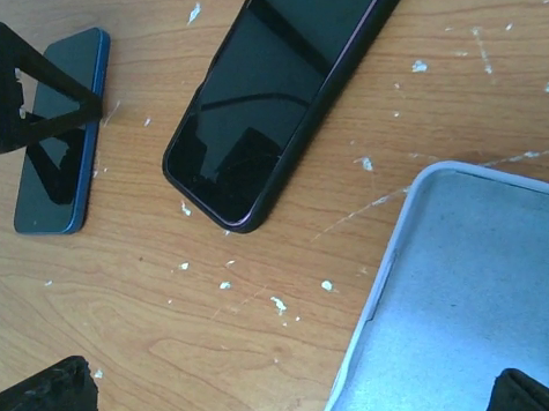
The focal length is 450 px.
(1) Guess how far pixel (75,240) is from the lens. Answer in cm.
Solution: approx. 30.2 cm
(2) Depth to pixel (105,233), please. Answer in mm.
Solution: approx. 286 mm
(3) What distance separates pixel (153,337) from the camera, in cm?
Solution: approx. 24.7 cm
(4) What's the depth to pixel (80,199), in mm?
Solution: approx. 296 mm
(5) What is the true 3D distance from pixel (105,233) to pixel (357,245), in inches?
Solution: approx. 6.7 in
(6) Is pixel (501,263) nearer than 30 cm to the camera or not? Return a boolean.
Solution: true
